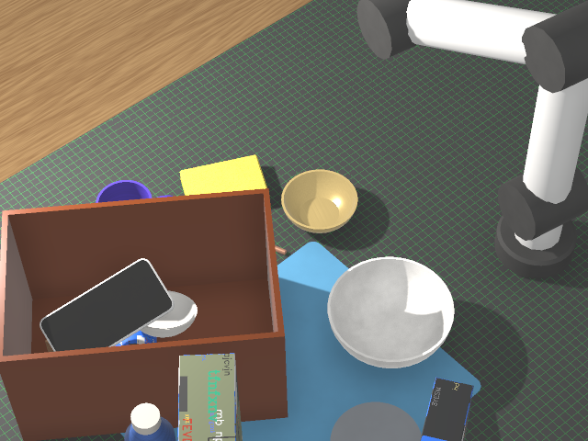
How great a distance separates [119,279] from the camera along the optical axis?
1.564 m

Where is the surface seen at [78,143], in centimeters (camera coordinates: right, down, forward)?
(-28.6, -10.2, 184.7)

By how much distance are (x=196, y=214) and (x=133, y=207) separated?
0.073m

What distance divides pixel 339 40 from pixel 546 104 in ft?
1.707

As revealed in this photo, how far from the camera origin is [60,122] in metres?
2.705

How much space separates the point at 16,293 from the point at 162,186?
301mm

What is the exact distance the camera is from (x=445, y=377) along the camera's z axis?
1.618m

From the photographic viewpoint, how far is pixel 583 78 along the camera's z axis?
143.8 centimetres

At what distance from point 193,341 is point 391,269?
315mm

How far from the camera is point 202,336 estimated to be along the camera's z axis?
1653 mm

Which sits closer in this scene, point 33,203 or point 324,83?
point 33,203

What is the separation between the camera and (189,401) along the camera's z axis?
136.3 centimetres

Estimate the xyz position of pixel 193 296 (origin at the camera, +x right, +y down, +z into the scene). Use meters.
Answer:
(-0.122, 0.092, 1.689)

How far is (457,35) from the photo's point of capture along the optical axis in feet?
4.984

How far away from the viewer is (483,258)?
1.722 meters

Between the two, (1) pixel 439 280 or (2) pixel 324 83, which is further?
(2) pixel 324 83

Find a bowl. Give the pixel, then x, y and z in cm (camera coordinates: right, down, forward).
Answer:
[319,200], at (3.2, -2.5, 177.7)

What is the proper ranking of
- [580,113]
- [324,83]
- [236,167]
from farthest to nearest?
[324,83] > [236,167] > [580,113]
